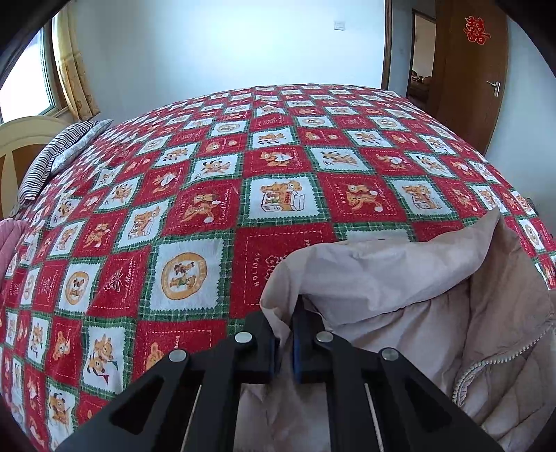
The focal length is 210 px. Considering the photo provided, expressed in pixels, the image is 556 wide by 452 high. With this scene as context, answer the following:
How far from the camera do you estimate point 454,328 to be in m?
0.12

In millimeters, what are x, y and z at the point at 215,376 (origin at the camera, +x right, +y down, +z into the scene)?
(-20, 42, 54)

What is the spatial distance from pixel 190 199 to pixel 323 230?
0.578 ft

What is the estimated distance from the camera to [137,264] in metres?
0.20

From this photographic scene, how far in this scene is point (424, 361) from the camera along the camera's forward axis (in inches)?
4.34

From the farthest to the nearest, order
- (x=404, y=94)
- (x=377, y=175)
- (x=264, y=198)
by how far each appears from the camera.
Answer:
(x=404, y=94), (x=377, y=175), (x=264, y=198)

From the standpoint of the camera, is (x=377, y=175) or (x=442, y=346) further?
(x=377, y=175)

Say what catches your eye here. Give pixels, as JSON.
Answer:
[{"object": "cream headboard", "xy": [21, 138]}, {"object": "striped pillow", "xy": [52, 156]}, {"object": "red paper cutting", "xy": [476, 29]}, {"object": "zipper teeth", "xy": [500, 360]}, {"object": "brown wooden door", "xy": [468, 87]}]

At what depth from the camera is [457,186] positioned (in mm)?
267

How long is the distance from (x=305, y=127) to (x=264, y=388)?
1.460 ft

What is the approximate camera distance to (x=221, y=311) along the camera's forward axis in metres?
0.17

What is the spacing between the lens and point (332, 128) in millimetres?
405

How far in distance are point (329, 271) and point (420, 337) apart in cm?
9.8

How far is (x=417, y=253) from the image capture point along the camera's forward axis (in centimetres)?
10.3

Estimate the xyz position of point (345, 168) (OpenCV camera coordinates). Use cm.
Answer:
(9.4, -10.4, 29.0)

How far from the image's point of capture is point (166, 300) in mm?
176

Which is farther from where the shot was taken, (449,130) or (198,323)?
(449,130)

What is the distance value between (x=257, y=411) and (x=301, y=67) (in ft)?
6.65
